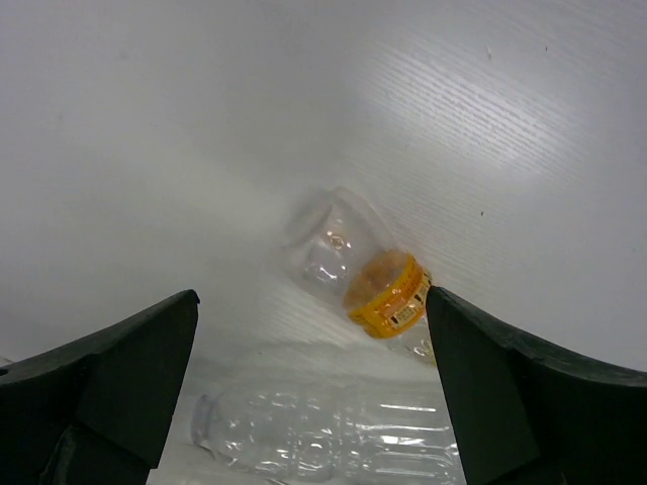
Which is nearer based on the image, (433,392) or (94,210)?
(94,210)

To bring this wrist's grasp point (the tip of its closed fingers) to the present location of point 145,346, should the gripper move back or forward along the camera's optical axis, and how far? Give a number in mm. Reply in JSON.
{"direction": "back", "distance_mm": 43}

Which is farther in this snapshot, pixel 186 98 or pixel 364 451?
pixel 364 451

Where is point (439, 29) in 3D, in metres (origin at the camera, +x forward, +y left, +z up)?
(0.255, -0.073, 0.139)

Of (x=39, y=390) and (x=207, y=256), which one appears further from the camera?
(x=207, y=256)

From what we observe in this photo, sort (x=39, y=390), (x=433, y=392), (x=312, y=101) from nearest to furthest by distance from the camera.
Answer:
(x=39, y=390) → (x=312, y=101) → (x=433, y=392)

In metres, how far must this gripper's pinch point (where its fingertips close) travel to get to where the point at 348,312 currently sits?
0.100

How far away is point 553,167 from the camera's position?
27.0cm

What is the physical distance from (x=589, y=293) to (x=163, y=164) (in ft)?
1.034

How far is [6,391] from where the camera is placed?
62 mm

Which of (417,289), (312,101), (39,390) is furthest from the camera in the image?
(312,101)

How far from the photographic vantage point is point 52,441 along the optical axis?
2.77 inches

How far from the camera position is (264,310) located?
0.949ft

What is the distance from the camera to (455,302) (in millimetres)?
123

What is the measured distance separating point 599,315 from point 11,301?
431mm

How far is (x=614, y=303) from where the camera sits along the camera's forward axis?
287mm

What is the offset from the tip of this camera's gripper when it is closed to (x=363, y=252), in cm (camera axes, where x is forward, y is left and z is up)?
(13.0, -3.2, 1.5)

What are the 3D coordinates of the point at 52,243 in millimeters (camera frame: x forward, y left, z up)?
(282, 195, 2)

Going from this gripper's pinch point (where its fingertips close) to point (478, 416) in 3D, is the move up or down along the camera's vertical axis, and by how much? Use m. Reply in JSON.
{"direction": "down", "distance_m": 0.024}

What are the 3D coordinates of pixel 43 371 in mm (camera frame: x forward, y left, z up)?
(75, 54, -24)

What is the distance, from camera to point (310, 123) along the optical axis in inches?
10.46

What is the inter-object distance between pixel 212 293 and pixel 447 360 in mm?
201

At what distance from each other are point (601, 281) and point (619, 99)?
125mm

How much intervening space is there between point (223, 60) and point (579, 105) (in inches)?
9.32

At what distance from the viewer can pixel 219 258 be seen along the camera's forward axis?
0.282 metres

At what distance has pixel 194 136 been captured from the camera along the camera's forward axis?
0.268m

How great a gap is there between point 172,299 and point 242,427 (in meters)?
0.198
